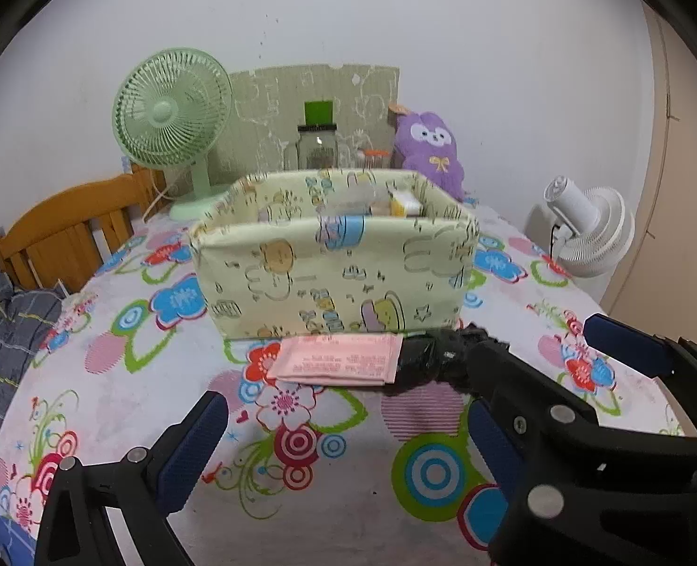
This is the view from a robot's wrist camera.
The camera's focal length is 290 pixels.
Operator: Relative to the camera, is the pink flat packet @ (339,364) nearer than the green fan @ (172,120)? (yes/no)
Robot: yes
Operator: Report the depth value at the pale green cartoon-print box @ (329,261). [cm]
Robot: It's about 18.5 cm away.
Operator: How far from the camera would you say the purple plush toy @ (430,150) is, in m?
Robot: 0.521 m.
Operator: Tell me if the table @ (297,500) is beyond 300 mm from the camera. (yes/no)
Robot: no
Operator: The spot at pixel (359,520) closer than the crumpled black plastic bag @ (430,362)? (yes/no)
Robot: yes
